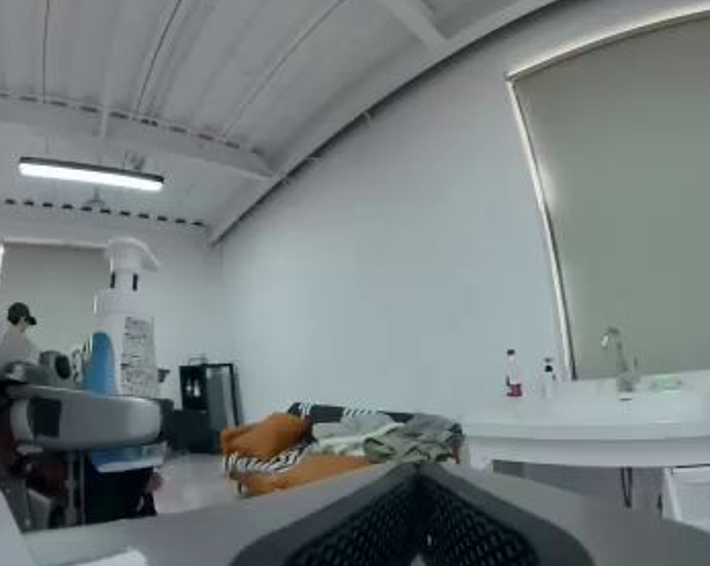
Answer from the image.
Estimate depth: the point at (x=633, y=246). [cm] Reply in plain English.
The point at (x=633, y=246) lies at roughly 101.8 centimeters from the camera.
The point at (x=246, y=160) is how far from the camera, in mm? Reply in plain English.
The point at (x=246, y=160) is at a depth of 2726 millimeters.
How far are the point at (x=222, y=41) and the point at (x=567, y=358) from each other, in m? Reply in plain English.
The actual distance between the point at (x=222, y=41) and the point at (x=567, y=358) is close to 2.602 meters.
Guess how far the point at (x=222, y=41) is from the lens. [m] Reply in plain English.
The point at (x=222, y=41) has a depth from the camera of 1.613 meters.
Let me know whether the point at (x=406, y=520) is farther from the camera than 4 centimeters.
yes
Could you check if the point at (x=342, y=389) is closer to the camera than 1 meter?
no
